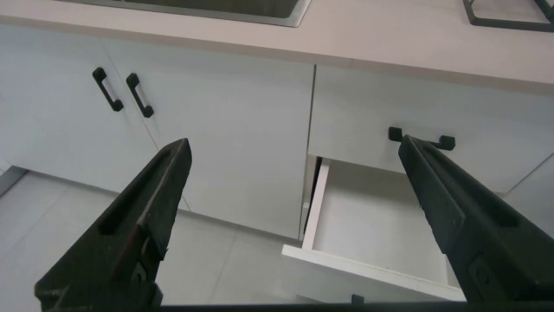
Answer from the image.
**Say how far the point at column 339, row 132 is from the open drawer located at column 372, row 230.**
0.274 m.

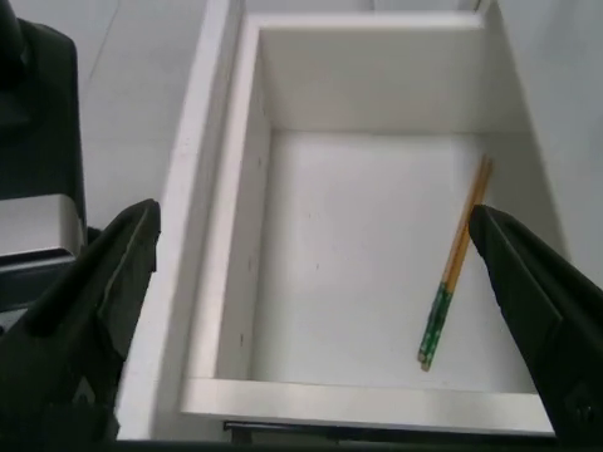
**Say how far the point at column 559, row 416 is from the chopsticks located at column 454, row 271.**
0.301 m.

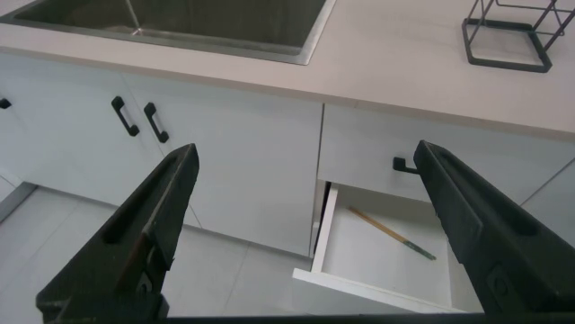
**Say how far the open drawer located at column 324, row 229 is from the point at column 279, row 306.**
0.413 m.

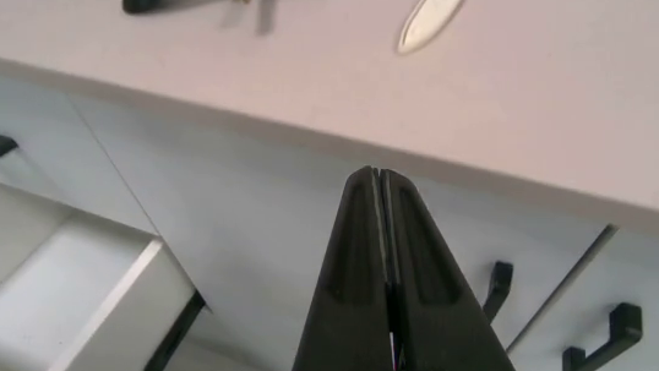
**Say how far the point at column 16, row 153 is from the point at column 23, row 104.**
0.120 m.

